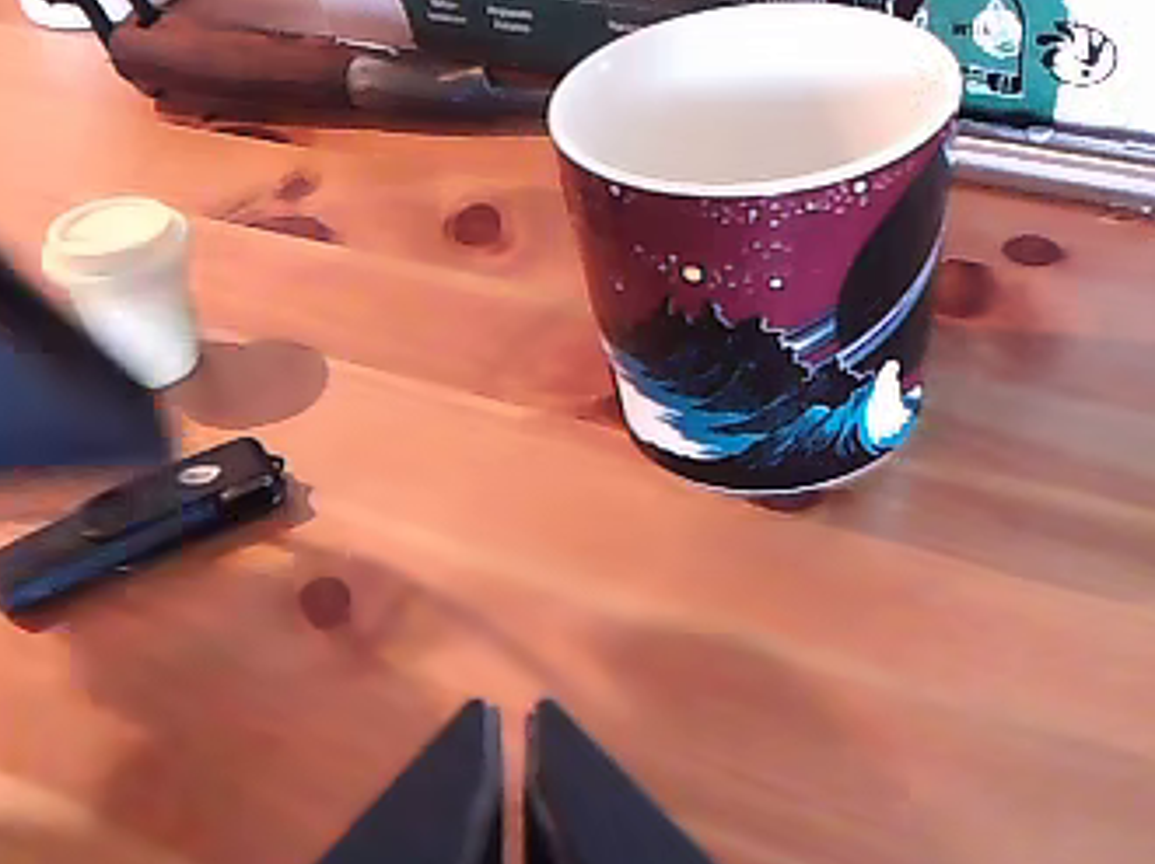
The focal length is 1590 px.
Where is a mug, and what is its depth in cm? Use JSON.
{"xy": [761, 246], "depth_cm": 30.9}
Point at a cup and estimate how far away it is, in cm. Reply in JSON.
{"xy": [120, 288], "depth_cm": 40.3}
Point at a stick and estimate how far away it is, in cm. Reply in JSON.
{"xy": [138, 526], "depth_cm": 36.4}
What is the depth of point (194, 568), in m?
0.365
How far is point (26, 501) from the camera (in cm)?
39.5
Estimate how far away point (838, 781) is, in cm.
29.0
